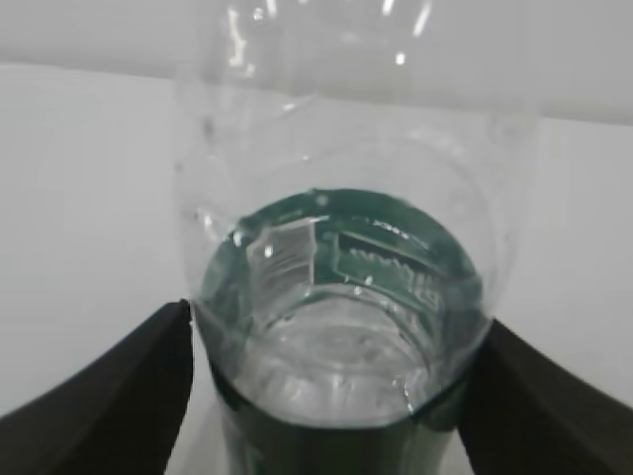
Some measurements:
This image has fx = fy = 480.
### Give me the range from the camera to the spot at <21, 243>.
Around 22.7 centimetres.

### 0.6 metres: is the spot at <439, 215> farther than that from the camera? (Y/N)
N

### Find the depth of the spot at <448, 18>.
It's 33.9 centimetres away.

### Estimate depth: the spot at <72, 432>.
About 6.8 centimetres from the camera.

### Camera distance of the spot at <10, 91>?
Depth: 35.8 centimetres.

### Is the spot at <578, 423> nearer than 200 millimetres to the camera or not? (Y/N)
Y

